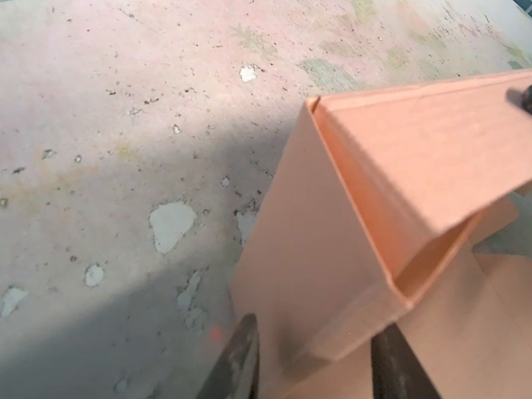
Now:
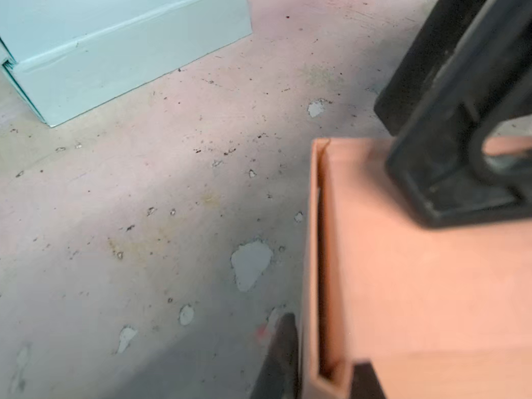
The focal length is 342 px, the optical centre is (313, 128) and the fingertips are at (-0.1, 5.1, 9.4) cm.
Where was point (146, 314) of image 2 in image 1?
[41, 273]
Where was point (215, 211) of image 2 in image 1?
[132, 164]
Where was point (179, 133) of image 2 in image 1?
[87, 67]
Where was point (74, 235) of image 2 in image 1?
out of view
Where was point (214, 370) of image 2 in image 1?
[128, 333]
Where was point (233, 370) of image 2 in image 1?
[149, 332]
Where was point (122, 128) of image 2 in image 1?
[6, 44]
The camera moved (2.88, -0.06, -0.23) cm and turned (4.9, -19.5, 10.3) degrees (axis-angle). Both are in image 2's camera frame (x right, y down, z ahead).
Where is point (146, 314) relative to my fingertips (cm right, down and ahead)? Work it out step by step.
Same point in image 1: (41, 273)
Lens distortion: small
Without the rotation = (41, 273) rotated by (-4.9, 19.5, -10.3) degrees = (215, 312)
Shift in x = 215 - 146 = 69 px
Pixels from centre = 215 - 313 = -98 px
Depth = (focal length · move right - pixels from centre · move ahead) / shift = (342 · 2.88 - (-98) · (-0.23)) / 69 = (984.96 - 22.54) / 69 = 962.42 / 69 = 13.9 cm
Right of the camera ≈ -6.7 cm
Down from the camera ≈ 7.0 cm
Offset = (right, down, depth) - fingertips = (-6.7, 7.0, 13.9) - (-0.1, 5.1, 9.4) = (-6.6, 1.9, 4.5) cm
Between the fingers? no
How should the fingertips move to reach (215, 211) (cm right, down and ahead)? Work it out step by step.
Same point in image 1: (132, 164)
Lens distortion: small
Without the rotation = (132, 164) rotated by (-4.9, 19.5, -10.3) degrees = (271, 208)
Shift in x = 271 - 215 = 56 px
Pixels from centre = 271 - 313 = -42 px
Depth = (focal length · move right - pixels from centre · move ahead) / shift = (342 · 2.88 - (-42) · (-0.23)) / 56 = (984.96 - 9.66) / 56 = 975.3 / 56 = 17.4 cm
Right of the camera ≈ -5.0 cm
Down from the camera ≈ 3.9 cm
Offset = (right, down, depth) - fingertips = (-5.0, 3.9, 17.4) - (-0.1, 5.1, 9.4) = (-4.9, -1.2, 8.0) cm
Between the fingers? no
